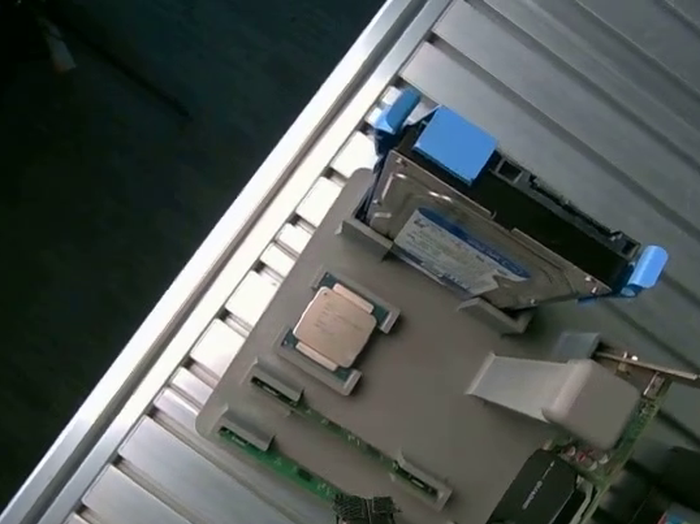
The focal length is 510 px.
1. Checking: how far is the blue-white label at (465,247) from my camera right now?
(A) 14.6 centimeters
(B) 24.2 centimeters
B
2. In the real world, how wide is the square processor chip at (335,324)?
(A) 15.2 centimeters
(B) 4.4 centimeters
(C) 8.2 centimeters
B
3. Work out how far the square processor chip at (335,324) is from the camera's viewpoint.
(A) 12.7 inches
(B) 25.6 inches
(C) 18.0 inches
A
